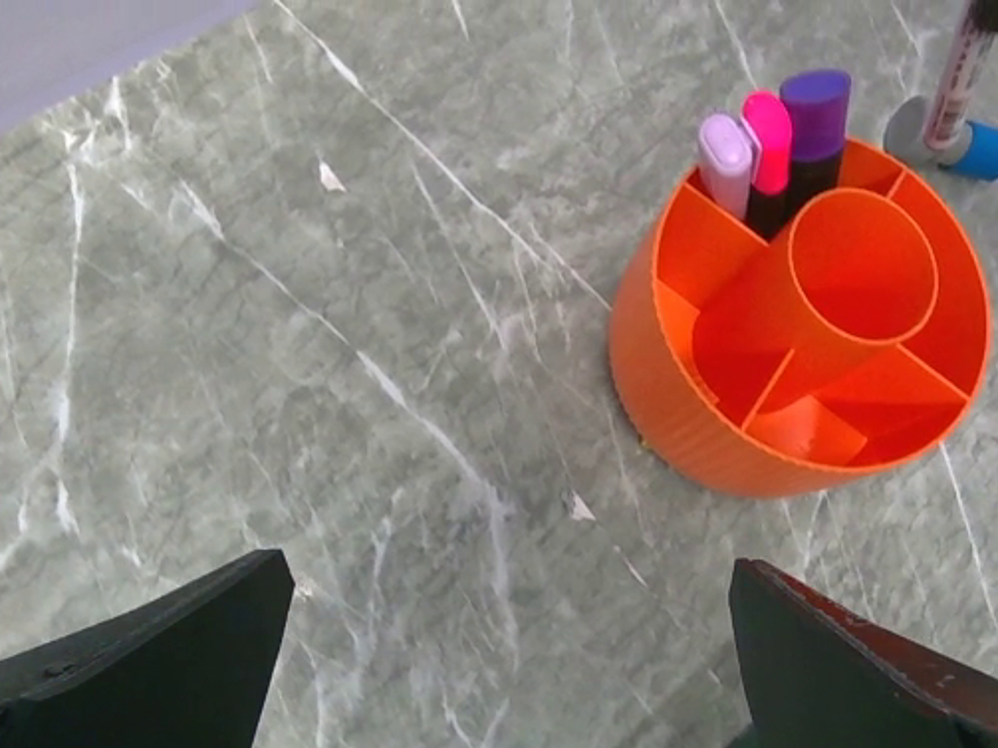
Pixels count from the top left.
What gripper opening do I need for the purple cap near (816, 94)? 2.2 cm
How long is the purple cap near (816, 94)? 3.3 cm
